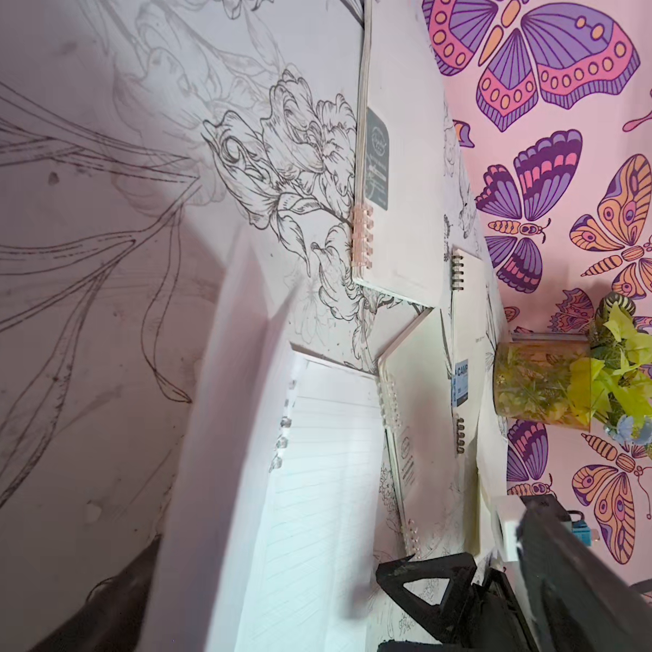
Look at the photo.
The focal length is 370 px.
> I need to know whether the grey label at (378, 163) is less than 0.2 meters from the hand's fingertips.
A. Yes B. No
B
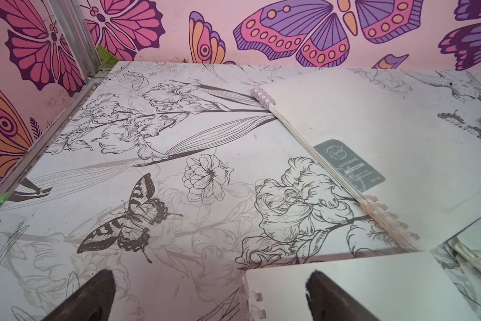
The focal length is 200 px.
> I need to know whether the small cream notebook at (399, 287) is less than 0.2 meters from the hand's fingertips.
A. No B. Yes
B
